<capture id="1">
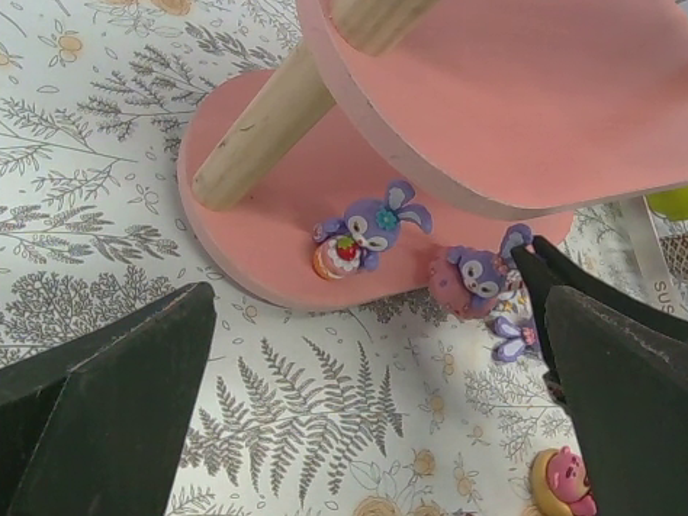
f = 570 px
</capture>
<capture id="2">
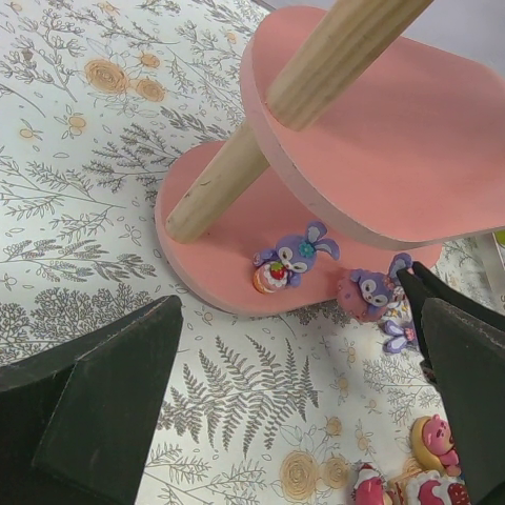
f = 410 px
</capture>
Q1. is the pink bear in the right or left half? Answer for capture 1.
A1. right

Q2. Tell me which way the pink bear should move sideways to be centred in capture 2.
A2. left

